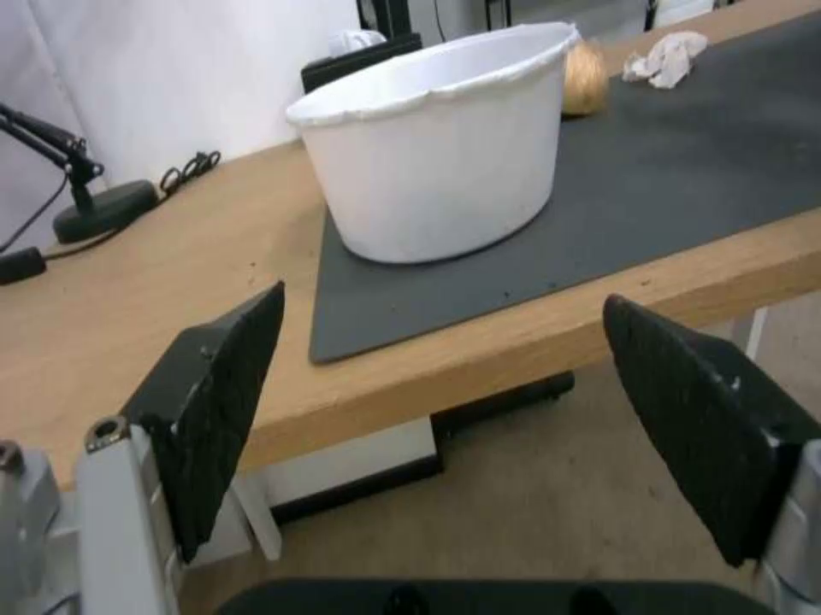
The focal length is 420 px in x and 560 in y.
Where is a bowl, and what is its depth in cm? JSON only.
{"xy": [436, 161], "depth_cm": 25.6}
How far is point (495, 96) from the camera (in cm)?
24.4
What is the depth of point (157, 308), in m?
0.36
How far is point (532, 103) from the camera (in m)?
0.26
